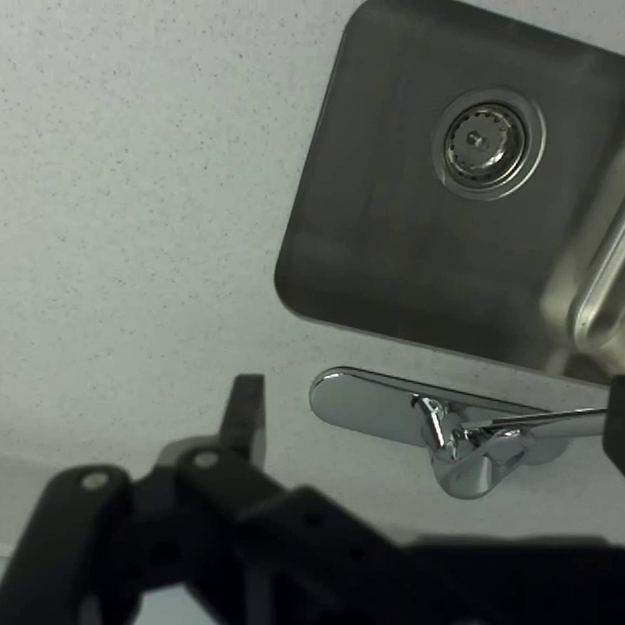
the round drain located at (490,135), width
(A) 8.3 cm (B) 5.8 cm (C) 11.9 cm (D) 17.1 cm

(C)

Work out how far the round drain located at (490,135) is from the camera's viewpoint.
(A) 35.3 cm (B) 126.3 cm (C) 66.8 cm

(C)

